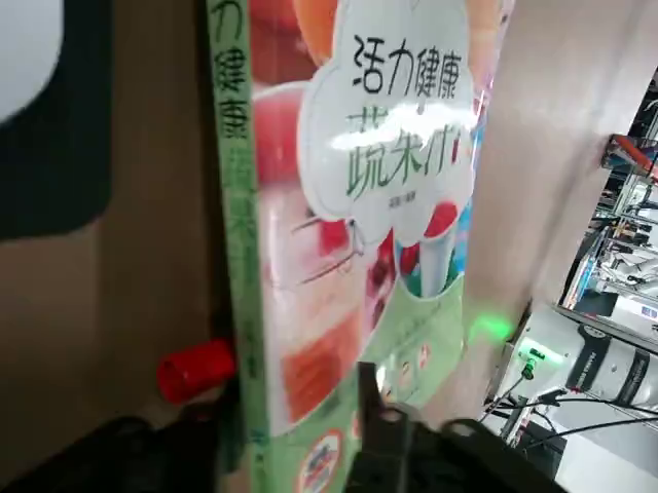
Looking at this photo, would you say the surface at column 147, row 200 is nearer to the camera than the surface at column 519, row 70?
=> yes
How much larger is the depth of the surface at column 363, row 334 than that of the surface at column 328, row 23?
=> approximately 54 millimeters
What is the depth value of the surface at column 429, row 117?
=> approximately 156 millimeters
what is distance of the surface at column 143, row 41 to the camera
=> approximately 91 millimeters
So how far away from us is the surface at column 130, row 150 in this picture?
=> approximately 97 millimeters
If you measured straight from the surface at column 130, row 150 to the surface at column 519, row 70 with a ruler, what would you get?
=> approximately 289 millimeters
